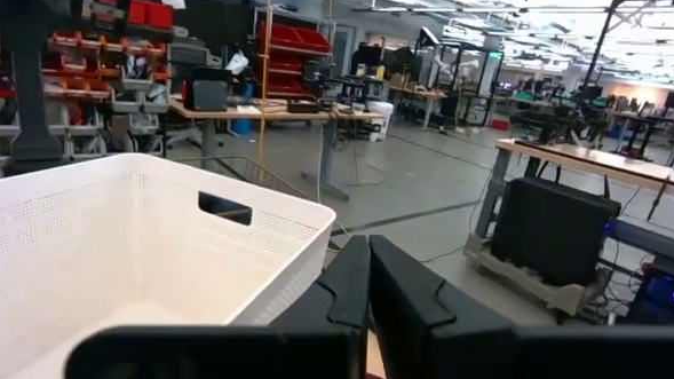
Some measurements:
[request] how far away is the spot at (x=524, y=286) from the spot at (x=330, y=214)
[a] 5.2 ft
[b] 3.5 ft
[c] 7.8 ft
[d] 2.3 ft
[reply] c
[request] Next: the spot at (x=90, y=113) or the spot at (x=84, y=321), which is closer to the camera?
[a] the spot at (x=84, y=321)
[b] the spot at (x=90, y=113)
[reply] a
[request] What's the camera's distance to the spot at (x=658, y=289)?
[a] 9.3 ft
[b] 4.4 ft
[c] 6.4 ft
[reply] c
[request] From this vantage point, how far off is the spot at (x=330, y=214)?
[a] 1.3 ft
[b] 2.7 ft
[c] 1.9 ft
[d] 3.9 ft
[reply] a
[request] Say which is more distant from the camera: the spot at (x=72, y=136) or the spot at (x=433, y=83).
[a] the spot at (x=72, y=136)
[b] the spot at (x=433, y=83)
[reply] b
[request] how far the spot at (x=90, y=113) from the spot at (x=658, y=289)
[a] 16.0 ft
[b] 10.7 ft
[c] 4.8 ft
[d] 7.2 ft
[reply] b
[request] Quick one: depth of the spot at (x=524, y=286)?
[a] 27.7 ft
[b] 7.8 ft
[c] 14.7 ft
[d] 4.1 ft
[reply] b
